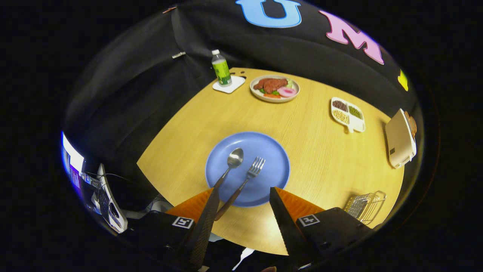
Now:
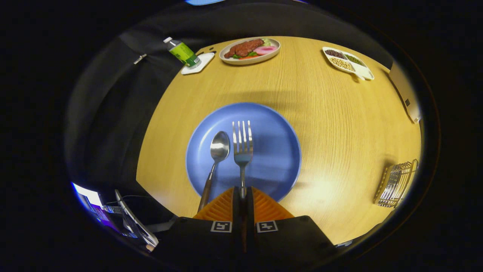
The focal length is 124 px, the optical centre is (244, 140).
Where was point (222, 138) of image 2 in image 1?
[239, 152]
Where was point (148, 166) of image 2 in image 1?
[157, 156]
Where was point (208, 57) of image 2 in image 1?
[239, 81]
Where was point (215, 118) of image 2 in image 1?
[238, 137]
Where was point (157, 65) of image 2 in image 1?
[189, 67]
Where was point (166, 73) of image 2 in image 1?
[194, 78]
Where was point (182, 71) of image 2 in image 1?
[213, 86]
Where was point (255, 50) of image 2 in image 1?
[278, 90]
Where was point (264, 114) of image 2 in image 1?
[272, 145]
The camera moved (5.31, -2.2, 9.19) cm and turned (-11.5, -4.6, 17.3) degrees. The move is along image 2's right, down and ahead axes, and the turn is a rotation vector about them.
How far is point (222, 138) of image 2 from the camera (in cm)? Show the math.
Match in image 1: (239, 152)
Lens distortion: small
Without the rotation = (239, 152) rotated by (11.5, 4.6, -17.3) degrees = (249, 127)
Disparity in x = 249 - 222 = 27 px
Pixels from centre = 249 - 244 = 5 px
Depth = (focal length * move right - pixels from centre * move ahead) / disparity = (124 * 5.31 - 5 * 9.19) / 27 = (658.44 - 45.95) / 27 = 612.49 / 27 = 22.7 cm
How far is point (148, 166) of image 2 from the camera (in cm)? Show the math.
Match in image 1: (157, 156)
Lens distortion: too large to triangulate
Depth: about 30.6 cm
